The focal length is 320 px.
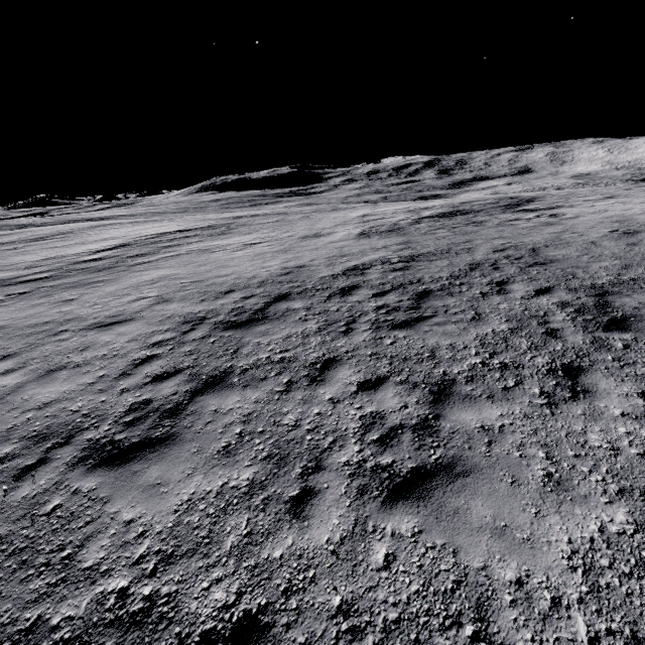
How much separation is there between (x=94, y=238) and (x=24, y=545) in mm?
32472

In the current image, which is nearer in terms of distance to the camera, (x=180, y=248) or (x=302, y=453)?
(x=302, y=453)

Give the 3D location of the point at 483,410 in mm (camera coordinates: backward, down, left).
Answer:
(-4773, 1305, -2379)

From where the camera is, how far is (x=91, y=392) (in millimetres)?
6289

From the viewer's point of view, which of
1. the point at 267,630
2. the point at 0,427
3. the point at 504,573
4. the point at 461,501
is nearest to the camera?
the point at 267,630

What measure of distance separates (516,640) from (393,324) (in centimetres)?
552

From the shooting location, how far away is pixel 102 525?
379 centimetres

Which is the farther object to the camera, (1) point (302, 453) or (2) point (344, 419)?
(2) point (344, 419)

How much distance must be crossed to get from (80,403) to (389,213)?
2516 cm

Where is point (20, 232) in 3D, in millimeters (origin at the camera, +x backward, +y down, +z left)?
(-44688, -12499, 41825)

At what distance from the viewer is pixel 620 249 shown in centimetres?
1059

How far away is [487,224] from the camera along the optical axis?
17.1m

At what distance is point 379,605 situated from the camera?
9.32 ft

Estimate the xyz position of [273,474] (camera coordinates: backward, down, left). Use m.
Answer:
(-4.17, 1.96, 0.63)

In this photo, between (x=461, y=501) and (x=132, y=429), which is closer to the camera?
(x=461, y=501)

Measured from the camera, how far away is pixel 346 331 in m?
7.40

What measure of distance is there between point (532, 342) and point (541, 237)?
923 cm

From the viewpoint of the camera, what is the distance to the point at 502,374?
17.9ft

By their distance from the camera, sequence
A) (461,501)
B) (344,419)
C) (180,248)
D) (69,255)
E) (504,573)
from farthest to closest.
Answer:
1. (69,255)
2. (180,248)
3. (344,419)
4. (461,501)
5. (504,573)

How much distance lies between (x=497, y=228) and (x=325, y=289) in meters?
10.9

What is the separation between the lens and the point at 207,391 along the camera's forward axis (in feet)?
19.4

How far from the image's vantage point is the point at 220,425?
5.06 m

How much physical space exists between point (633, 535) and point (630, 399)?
233 centimetres
